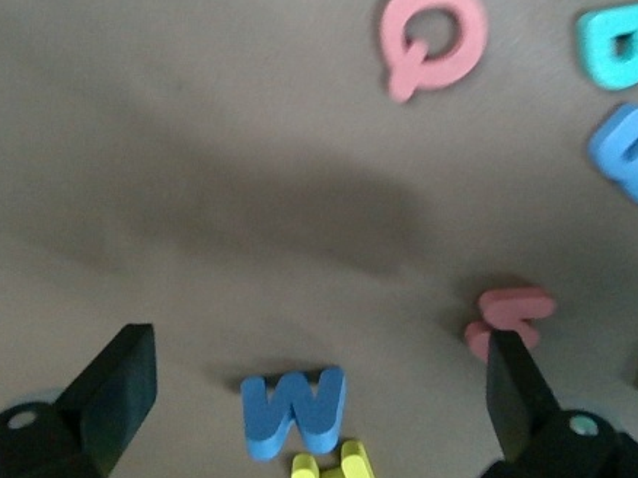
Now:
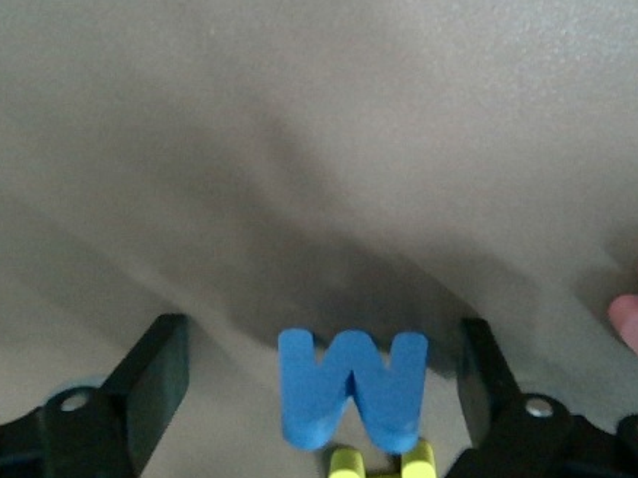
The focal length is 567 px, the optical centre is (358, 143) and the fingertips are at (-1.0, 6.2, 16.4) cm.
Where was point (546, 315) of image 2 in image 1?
[423, 343]
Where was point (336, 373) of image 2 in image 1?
[281, 404]
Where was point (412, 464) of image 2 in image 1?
[347, 458]
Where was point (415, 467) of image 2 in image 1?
[349, 459]
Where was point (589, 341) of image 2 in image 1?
[454, 358]
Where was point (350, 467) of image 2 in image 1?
[306, 467]
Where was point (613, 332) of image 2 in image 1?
[467, 349]
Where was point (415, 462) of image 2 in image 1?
[349, 456]
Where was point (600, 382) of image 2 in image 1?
[464, 385]
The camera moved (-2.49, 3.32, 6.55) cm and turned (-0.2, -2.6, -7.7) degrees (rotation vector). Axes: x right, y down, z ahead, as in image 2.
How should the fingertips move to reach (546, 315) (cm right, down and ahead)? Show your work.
Same point in image 1: (423, 343)
Lens distortion: small
With the camera's turn undone = (423, 343) rotated by (0.2, 2.6, 7.7) degrees = (422, 350)
Shift in x = 422 - 546 = -124 px
Pixels from centre = 422 - 358 = 64 px
Depth = (focal length × move right - pixels from centre × move ahead) / shift = (567 × (-2.49) - 64 × 6.55) / (-124) = (-1411.83 - 419.2) / (-124) = -1831.03 / (-124) = 14.8 cm
Right of the camera = (x - centre x) × depth / focal length = (546 - 358) × 14.8 / 567 = 4.9 cm
Down from the camera = (y - centre y) × depth / focal length = (315 - 143) × 14.8 / 567 = 4.5 cm
Offset = (right, down, depth) - fingertips = (4.9, 4.5, 14.8) - (-1.0, 6.2, 16.4) = (5.9, -1.7, -1.6) cm
Between the fingers? no
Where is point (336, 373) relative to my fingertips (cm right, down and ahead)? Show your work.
Same point in image 1: (281, 404)
Lens distortion: small
With the camera's turn undone = (281, 404) rotated by (0.2, 2.6, 7.7) degrees = (273, 389)
Shift in x = 273 - 336 = -63 px
Pixels from centre = 273 - 358 = -85 px
Depth = (focal length × move right - pixels from centre × move ahead) / shift = (567 × (-2.49) - (-85) × 6.55) / (-63) = (-1411.83 - (-556.75)) / (-63) = -855.08 / (-63) = 13.6 cm
Right of the camera = (x - centre x) × depth / focal length = (336 - 358) × 13.6 / 567 = -0.5 cm
Down from the camera = (y - centre y) × depth / focal length = (373 - 143) × 13.6 / 567 = 5.5 cm
Offset = (right, down, depth) - fingertips = (-0.5, 5.5, 13.6) - (-1.0, 6.2, 16.4) = (0.5, -0.7, -2.8) cm
Between the fingers? maybe
